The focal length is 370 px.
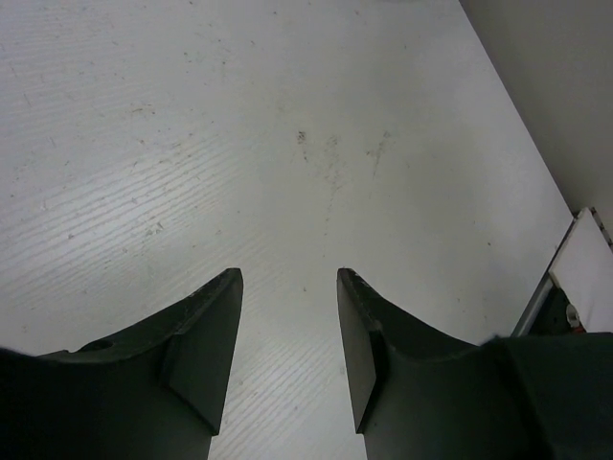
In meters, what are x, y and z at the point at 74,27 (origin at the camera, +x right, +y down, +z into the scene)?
(-0.129, -0.119, 0.212)

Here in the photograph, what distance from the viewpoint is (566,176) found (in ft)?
1.824

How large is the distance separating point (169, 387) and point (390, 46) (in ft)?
1.321

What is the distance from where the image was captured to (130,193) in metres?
0.208

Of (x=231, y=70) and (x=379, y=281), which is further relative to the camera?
(x=379, y=281)

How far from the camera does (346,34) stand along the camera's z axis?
347mm

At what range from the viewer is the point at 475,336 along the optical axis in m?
0.347

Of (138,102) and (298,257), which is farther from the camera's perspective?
(298,257)

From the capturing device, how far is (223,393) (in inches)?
4.77

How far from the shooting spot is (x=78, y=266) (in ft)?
0.609

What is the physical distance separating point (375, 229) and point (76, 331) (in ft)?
0.723

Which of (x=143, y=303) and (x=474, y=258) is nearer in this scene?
(x=143, y=303)

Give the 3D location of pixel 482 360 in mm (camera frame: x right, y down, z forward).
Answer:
(19, 13, 39)

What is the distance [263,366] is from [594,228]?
0.570 metres

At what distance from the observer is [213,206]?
234 mm

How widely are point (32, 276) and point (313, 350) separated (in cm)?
16.5

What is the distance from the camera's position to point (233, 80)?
26.4cm

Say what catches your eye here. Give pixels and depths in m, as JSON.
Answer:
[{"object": "table", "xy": [192, 144], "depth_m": 0.236}]
